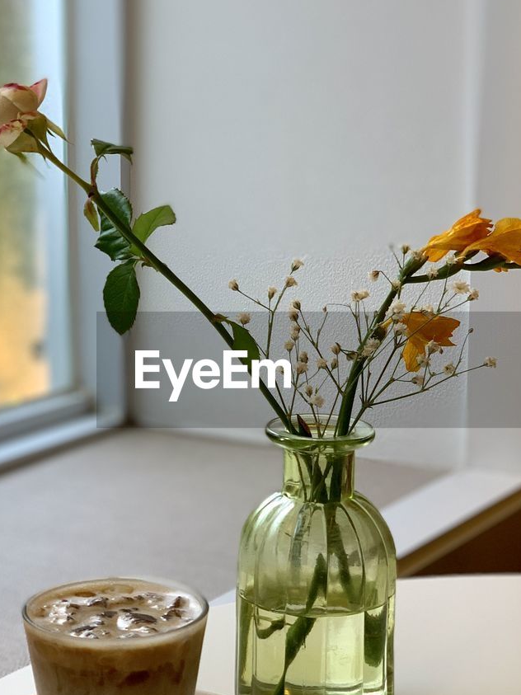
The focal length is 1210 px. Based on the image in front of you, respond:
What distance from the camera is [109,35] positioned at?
7.93 feet

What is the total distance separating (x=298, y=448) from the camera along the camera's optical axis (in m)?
0.75

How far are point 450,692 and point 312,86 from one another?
4.47ft

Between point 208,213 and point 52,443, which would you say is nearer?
point 208,213

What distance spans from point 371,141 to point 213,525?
2.32 ft

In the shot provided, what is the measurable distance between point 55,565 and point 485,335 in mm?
696

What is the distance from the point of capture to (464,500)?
2049 millimetres

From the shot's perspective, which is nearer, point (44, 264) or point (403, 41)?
point (403, 41)

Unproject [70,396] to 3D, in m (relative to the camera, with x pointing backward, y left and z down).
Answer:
(-2.63, 0.41, 0.11)

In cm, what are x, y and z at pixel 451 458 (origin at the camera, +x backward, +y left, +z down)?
(-225, -35, 21)

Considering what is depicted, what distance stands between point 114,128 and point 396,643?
5.27 feet

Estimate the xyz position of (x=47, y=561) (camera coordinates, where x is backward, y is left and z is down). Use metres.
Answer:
(-1.76, 0.31, 0.31)

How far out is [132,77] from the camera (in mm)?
2262

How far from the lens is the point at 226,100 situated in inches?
78.1

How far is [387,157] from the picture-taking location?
2068mm

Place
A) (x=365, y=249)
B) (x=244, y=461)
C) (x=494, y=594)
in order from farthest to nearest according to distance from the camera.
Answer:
(x=244, y=461)
(x=365, y=249)
(x=494, y=594)

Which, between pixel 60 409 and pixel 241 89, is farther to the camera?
pixel 60 409

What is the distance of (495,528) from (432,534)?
209 millimetres

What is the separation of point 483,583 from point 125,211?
53 centimetres

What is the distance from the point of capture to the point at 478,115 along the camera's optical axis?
2.09 m

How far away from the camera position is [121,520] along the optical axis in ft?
6.43

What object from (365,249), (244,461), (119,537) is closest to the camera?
(365,249)

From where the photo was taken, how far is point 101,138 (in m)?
2.41
